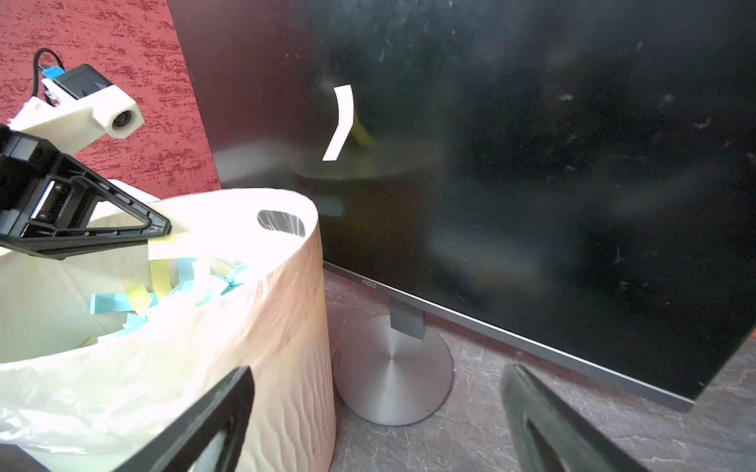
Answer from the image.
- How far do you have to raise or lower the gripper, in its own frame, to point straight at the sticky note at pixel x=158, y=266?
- Down: 98 mm.
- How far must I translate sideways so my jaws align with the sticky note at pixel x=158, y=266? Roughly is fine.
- Left: 274 mm.
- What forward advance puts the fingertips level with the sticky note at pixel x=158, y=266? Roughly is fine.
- 216 mm.
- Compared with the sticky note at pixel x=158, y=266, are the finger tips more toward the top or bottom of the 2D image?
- Bottom.
